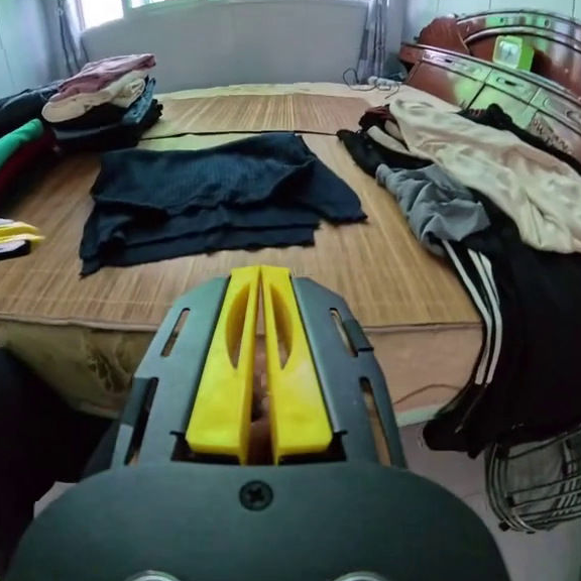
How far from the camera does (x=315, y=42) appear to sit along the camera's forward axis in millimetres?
1487

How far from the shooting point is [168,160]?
0.55 m

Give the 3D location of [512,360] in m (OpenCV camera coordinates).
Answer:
(0.289, 0.091, 0.297)

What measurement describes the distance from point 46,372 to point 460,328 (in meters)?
0.57

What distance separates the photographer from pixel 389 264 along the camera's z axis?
37.6 cm

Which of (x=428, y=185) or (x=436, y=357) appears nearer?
(x=436, y=357)

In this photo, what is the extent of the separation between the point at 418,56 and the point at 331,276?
156.5 centimetres

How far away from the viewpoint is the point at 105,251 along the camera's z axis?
369 millimetres

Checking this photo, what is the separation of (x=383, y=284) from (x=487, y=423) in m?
0.26

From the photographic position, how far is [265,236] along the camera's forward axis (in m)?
0.40

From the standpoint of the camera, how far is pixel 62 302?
0.991ft

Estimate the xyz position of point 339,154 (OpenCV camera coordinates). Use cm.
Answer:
(12.3, -32.6, 63.5)

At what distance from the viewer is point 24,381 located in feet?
0.89

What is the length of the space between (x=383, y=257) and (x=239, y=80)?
1972 millimetres

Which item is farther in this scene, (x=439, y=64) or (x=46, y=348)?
(x=439, y=64)

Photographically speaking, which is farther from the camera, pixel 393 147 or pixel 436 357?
pixel 393 147

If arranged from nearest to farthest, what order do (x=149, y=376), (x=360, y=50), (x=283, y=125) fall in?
(x=149, y=376) → (x=283, y=125) → (x=360, y=50)

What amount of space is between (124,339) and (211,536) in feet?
1.01

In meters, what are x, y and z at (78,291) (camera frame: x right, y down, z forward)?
(-0.288, 0.002, 0.317)

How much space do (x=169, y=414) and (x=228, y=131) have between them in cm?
83.2

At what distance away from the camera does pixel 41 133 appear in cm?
53.3

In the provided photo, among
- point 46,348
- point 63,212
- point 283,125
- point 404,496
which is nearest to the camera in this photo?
point 404,496

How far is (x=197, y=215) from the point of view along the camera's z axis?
430mm
